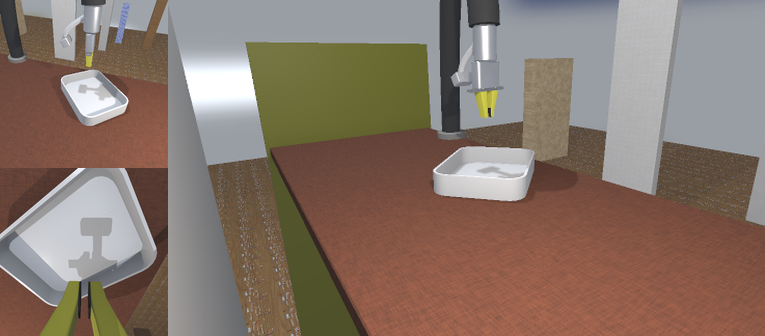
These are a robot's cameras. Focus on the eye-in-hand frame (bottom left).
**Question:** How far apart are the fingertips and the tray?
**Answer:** around 12.2 centimetres

